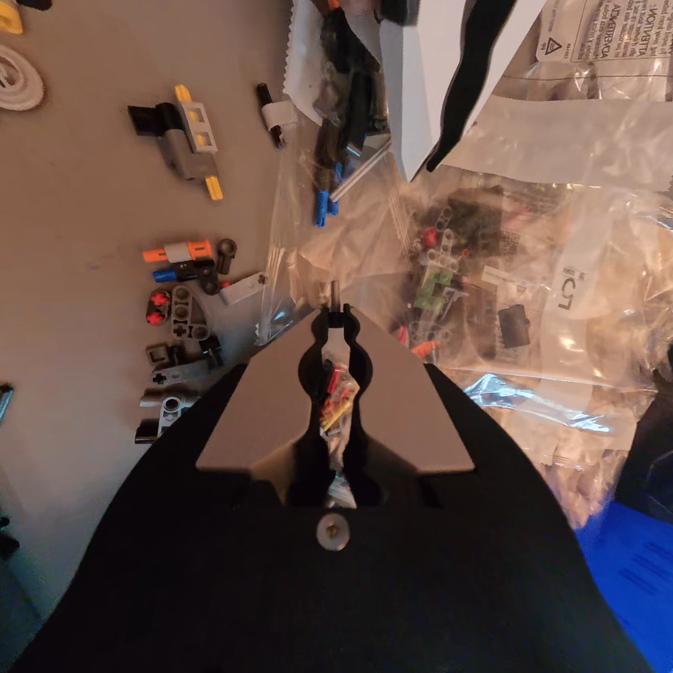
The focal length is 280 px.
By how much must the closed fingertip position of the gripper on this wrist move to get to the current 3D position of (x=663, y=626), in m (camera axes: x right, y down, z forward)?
(0.258, 0.244, 0.071)

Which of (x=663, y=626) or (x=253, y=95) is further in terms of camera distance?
(x=663, y=626)

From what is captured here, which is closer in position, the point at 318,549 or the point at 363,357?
the point at 318,549

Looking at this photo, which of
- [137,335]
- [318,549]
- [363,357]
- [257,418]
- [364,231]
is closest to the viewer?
[318,549]

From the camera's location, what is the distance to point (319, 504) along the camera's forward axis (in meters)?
0.158

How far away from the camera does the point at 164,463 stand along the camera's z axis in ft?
0.209

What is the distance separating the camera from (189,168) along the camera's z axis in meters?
0.109

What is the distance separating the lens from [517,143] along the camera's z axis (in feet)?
0.505

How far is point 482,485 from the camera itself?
0.061 m

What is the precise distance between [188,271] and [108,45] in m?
0.083

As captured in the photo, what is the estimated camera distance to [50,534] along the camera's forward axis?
0.398 ft

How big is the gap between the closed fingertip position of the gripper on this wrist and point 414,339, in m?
0.052

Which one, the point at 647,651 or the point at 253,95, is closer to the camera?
the point at 253,95

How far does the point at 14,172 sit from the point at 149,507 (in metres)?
0.126

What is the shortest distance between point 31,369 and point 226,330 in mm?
73

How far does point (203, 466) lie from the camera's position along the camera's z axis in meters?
0.064

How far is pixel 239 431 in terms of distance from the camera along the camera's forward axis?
72mm

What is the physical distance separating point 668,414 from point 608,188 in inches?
11.29

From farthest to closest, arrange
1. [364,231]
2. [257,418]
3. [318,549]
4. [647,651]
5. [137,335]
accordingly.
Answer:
[647,651] → [364,231] → [137,335] → [257,418] → [318,549]

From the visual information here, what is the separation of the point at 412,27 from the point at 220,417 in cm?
12.5

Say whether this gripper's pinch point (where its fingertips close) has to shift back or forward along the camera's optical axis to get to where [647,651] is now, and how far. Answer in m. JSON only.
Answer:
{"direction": "forward", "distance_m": 0.061}

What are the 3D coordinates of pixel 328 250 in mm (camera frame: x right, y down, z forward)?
(-4, -46, 151)

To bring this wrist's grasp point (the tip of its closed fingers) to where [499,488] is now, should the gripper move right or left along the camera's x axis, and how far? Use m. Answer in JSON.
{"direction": "right", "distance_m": 0.034}

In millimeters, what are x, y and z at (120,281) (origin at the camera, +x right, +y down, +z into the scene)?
(-89, -23, 117)

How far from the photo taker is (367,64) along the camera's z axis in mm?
134

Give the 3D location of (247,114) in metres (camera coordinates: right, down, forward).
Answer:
(-0.039, -0.099, 0.125)

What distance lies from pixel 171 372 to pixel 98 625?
0.315 feet
